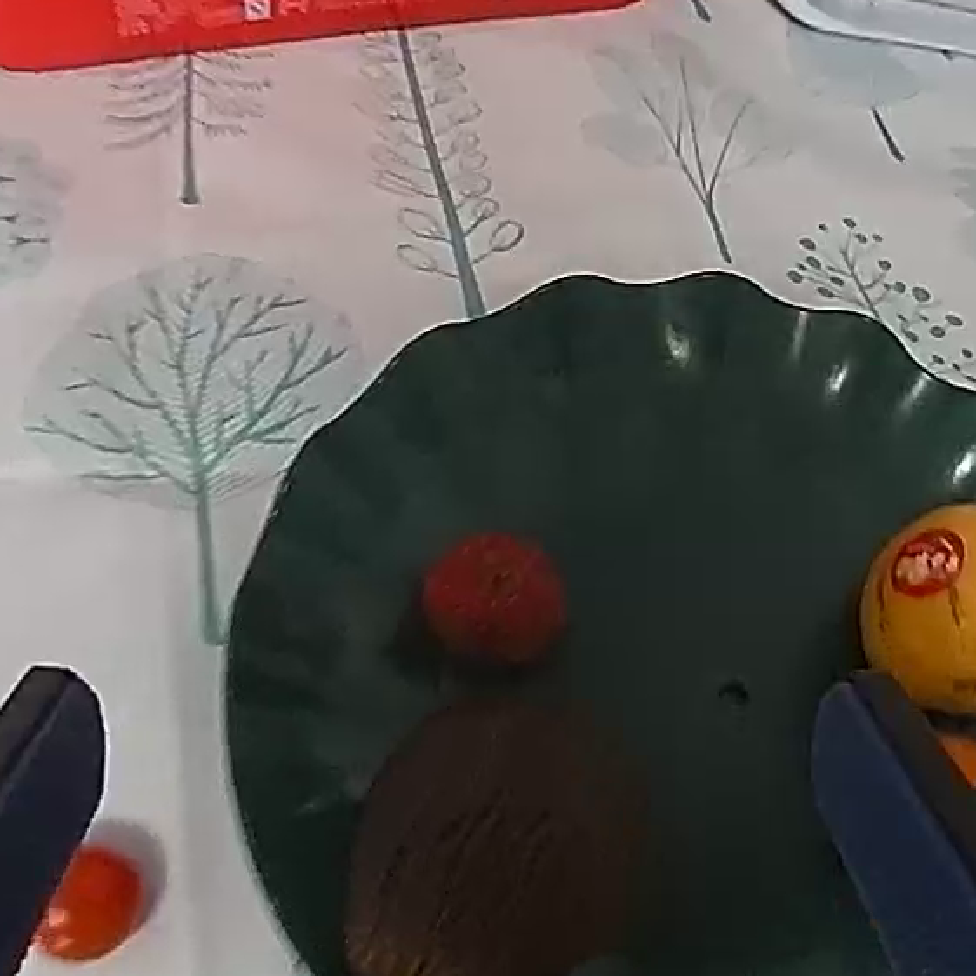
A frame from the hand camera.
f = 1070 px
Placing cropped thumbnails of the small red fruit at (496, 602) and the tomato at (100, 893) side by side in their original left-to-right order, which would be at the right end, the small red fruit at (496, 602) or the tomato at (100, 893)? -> the small red fruit
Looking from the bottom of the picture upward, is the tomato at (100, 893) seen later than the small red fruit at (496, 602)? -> no
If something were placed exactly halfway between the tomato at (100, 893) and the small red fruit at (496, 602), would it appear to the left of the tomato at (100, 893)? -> no
